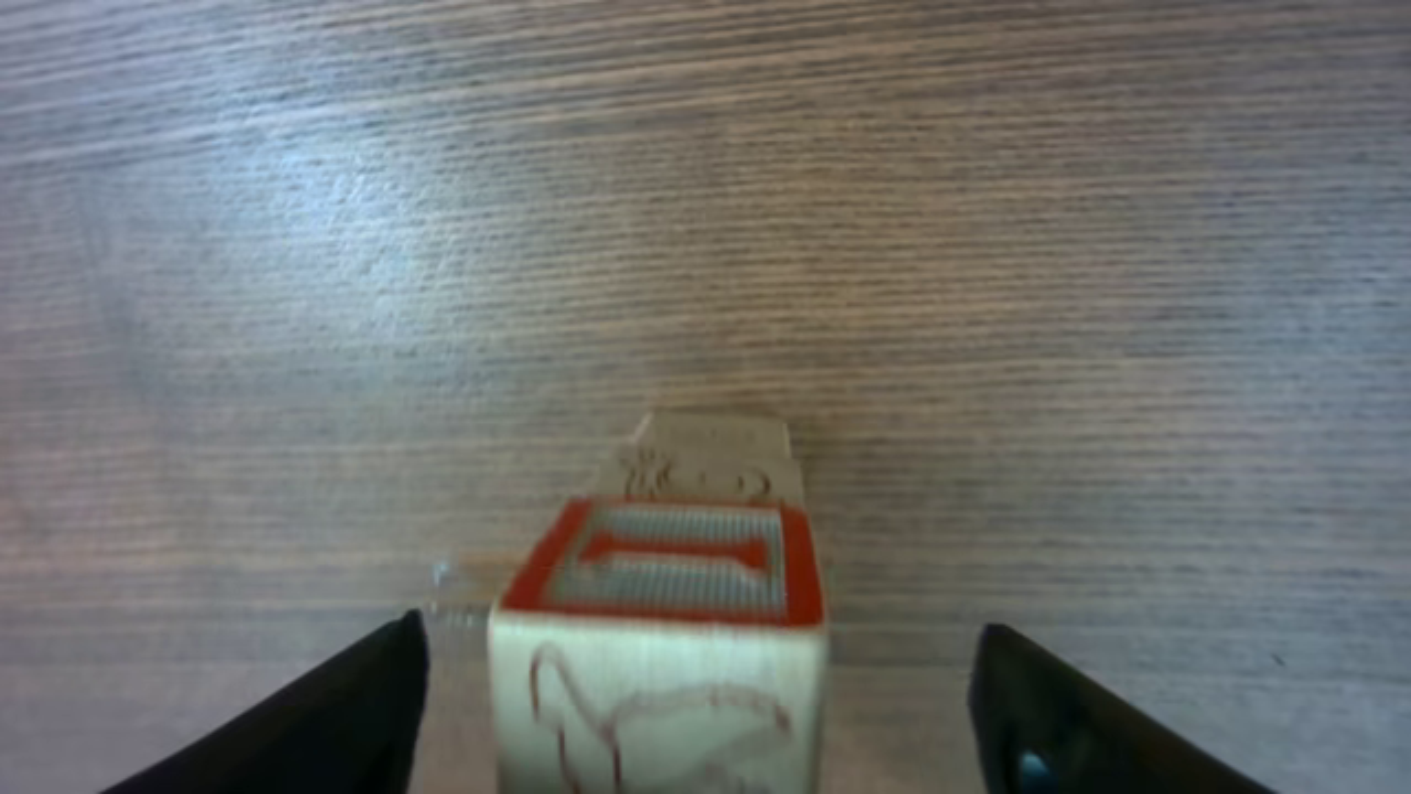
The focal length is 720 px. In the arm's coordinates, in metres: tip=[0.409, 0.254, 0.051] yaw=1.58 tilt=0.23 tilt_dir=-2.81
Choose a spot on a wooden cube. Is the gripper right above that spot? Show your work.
Wooden cube: pixel (658, 631)
Where the gripper would land: (720, 495)
Error right in the image ≈ -0.001 m
Error up in the image ≈ 0.021 m (as if seen from straight overhead; perspective puts the point's pixel below the landing spot)
Image right, in the arm's axes = (cos(yaw), sin(yaw)) = (cos(1.58), sin(1.58)) = (-0.009, 1.000)
Image up, in the arm's axes = (-sin(yaw), cos(yaw)) = (-1.000, -0.009)
Move = error right · image right + error up · image up = -0.001 · (-0.009, 1.000) + 0.021 · (-1.000, -0.009) = (-0.021, -0.001) m
Goal = tip + move = (0.409, 0.254) + (-0.021, -0.001) = (0.388, 0.253) m
Distance to move = √((-0.021)² + (-0.001)²) = 0.021 m
Lined up (within 0.02 m)? 0.021 ≥ 0.02, so no
